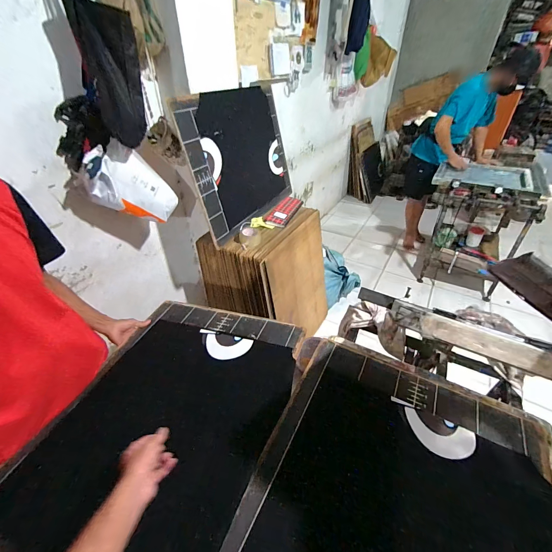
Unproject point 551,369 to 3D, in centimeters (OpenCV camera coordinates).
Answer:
(34.5, 11.7, 35.7)

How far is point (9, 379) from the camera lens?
64.7 cm

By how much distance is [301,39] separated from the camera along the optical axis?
6.159 ft

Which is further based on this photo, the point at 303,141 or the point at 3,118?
the point at 303,141

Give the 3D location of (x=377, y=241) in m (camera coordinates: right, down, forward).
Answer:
(0.992, -0.336, 2.774)

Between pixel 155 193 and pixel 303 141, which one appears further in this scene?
pixel 303 141

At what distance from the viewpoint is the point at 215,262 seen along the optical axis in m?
1.43

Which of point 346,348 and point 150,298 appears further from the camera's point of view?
point 150,298

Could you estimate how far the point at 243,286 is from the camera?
142.8 centimetres

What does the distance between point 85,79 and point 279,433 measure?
46.64 inches

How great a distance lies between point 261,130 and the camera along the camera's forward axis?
1.52 metres

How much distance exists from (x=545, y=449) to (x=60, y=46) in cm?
174.0

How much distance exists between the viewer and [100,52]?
32.08 inches

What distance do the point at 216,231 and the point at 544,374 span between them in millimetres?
1142

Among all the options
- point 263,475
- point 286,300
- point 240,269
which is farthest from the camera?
point 286,300

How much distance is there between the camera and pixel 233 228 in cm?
136.7

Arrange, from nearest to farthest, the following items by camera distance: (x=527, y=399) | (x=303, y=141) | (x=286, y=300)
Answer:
1. (x=527, y=399)
2. (x=286, y=300)
3. (x=303, y=141)

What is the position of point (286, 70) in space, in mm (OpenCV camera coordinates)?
(65, -1325, 1831)

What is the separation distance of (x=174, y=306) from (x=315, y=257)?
3.049 ft

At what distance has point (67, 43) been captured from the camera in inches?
35.08

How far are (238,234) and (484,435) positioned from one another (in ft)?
3.74

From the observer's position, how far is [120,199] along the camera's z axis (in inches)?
39.86

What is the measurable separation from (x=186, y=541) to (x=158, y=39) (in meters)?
1.45
